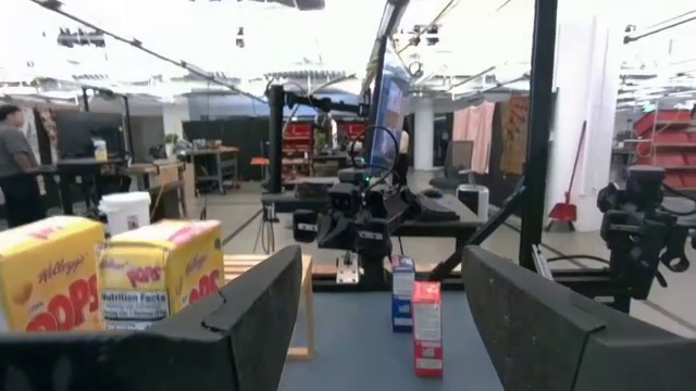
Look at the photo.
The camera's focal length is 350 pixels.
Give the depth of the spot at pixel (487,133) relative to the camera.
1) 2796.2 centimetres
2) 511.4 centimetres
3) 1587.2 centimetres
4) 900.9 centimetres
2
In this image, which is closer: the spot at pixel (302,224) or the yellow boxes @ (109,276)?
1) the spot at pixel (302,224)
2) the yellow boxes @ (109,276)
2
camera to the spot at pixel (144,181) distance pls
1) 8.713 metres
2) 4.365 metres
2
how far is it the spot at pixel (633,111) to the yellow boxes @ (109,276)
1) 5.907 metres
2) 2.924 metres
1
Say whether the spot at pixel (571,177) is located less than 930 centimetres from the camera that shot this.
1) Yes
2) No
1
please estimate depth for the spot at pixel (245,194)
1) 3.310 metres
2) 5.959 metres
2
